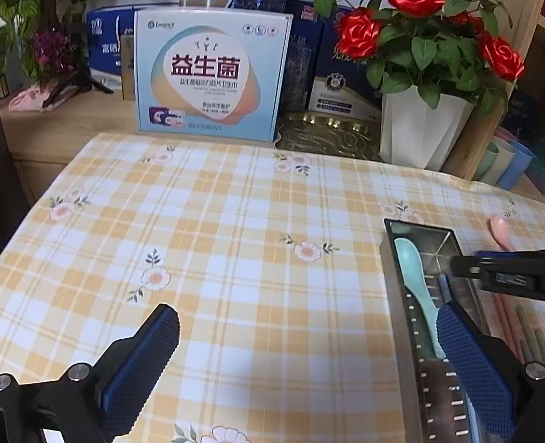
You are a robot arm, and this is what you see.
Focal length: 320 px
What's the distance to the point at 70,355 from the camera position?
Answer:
Roughly 22.7 centimeters.
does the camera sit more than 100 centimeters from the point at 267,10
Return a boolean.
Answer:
False
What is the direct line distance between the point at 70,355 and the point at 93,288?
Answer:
Somewhere around 7.7 centimeters.
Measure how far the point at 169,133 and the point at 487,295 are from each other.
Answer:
About 59.1 centimeters, straight-line.
